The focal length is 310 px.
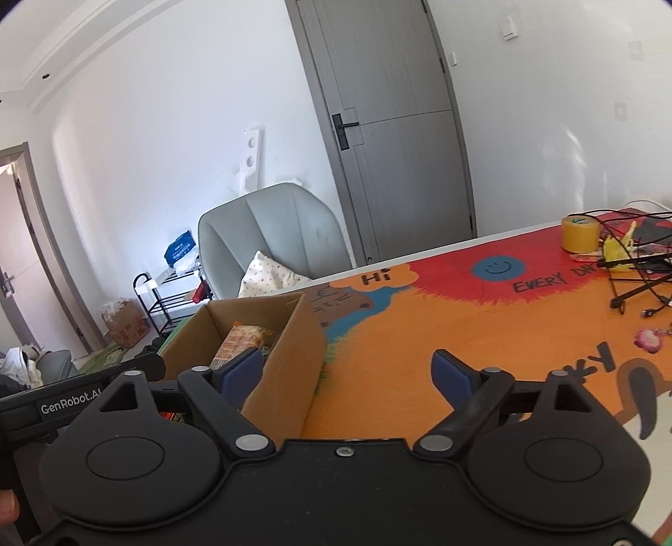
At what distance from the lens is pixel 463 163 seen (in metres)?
1.813

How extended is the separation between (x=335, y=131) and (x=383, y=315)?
5.157 feet

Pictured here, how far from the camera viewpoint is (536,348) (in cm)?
30.3

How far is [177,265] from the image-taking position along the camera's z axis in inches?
74.06

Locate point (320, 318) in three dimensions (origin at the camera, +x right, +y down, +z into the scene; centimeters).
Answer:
(-3.8, 6.4, 48.3)

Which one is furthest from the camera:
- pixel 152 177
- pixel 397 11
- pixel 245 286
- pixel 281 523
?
pixel 152 177

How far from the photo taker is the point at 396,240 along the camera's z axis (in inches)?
79.85

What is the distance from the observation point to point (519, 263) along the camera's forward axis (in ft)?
1.547

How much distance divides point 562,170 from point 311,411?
3.710 feet

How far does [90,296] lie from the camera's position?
6.720 ft

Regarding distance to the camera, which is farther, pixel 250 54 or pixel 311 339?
pixel 250 54

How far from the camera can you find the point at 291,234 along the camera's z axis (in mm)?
1008

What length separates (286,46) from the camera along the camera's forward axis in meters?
1.480

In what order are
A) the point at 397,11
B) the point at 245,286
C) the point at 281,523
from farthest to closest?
1. the point at 397,11
2. the point at 245,286
3. the point at 281,523

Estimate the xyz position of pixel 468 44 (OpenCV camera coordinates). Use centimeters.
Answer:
(62.1, -117.4, 117.1)

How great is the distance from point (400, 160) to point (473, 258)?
4.753 feet

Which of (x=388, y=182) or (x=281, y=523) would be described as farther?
(x=388, y=182)

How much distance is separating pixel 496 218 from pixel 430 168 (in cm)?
52.2

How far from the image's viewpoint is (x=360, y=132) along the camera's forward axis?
1728 millimetres

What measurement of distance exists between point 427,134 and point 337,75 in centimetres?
65.4

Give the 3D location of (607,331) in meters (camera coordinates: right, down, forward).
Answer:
(0.317, 0.065, 0.276)

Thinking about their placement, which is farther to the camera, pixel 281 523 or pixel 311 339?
pixel 311 339

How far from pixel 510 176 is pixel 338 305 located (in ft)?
4.133
